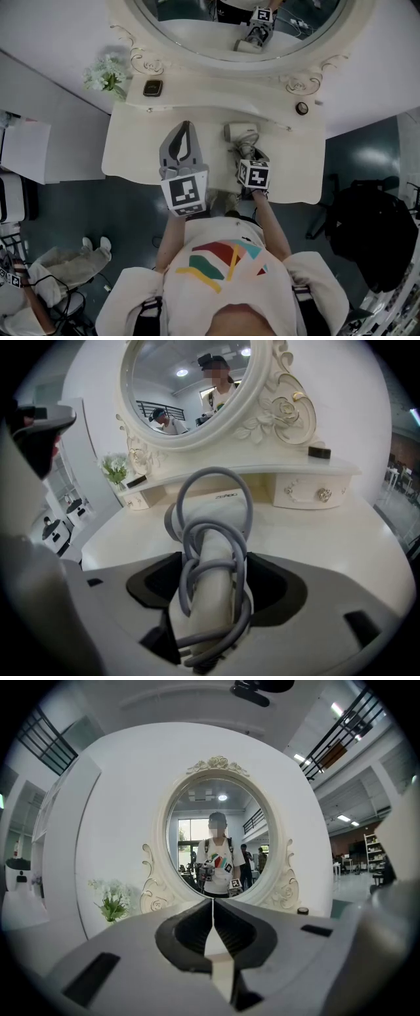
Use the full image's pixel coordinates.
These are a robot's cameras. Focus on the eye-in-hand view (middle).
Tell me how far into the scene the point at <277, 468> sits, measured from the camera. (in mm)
125 millimetres
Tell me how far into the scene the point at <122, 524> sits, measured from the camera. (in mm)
282 millimetres
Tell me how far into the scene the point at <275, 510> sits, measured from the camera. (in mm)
174 millimetres
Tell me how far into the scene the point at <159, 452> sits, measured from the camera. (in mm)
305 millimetres
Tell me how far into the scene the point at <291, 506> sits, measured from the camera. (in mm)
159 millimetres
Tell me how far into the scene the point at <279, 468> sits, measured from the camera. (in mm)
124 millimetres
